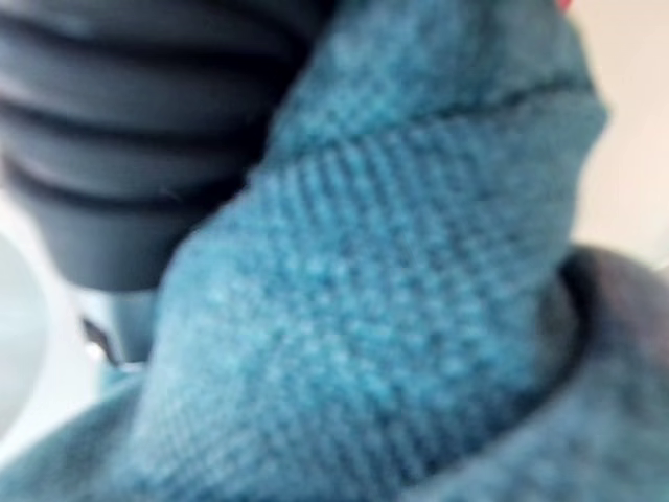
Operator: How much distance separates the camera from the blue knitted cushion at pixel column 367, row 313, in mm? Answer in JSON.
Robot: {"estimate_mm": 41}
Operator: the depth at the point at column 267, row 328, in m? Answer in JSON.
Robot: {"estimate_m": 0.046}
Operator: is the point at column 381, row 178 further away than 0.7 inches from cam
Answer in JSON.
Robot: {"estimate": true}
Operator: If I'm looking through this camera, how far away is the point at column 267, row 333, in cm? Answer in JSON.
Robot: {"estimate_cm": 4.6}
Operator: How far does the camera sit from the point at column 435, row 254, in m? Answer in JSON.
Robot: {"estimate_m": 0.043}
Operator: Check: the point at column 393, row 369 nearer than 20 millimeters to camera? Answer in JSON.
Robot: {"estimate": false}
